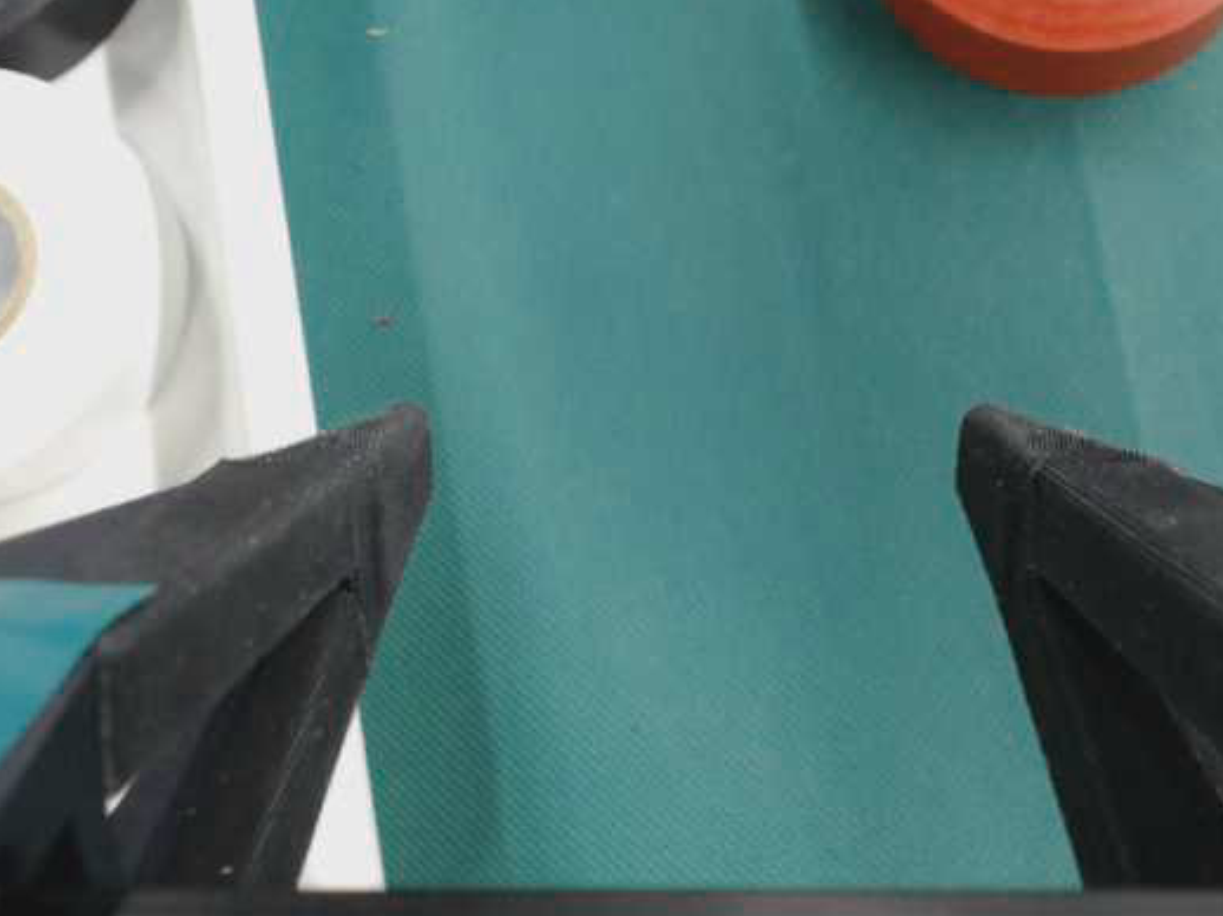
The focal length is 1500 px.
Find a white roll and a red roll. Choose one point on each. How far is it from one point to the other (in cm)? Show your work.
White roll: pixel (46, 249), depth: about 25.6 cm
Red roll: pixel (1032, 12), depth: about 24.8 cm
Difference in the image plane: about 17.1 cm
Depth difference = 25.6 - 24.8 = 0.8 cm
Total distance = sqrt(difference in the image plane^2 + depth difference^2) = sqrt(17.1^2 + 0.8^2) = 17.1 cm
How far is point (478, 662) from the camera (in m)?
0.253
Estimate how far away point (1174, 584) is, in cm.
10.4
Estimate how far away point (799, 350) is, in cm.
26.0
